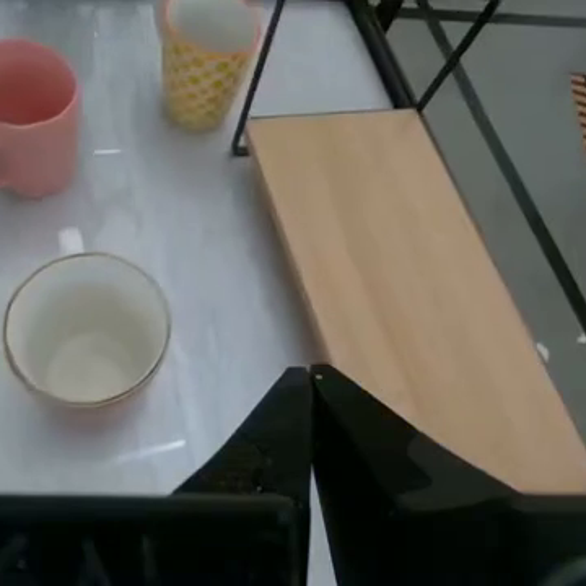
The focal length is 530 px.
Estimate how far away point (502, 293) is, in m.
0.474
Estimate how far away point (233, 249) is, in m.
0.479
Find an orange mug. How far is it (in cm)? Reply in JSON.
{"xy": [13, 80], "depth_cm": 39.9}
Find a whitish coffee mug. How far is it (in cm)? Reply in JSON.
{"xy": [57, 308], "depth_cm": 31.7}
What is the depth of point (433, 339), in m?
0.438
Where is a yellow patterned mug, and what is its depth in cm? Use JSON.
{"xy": [212, 26], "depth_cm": 44.4}
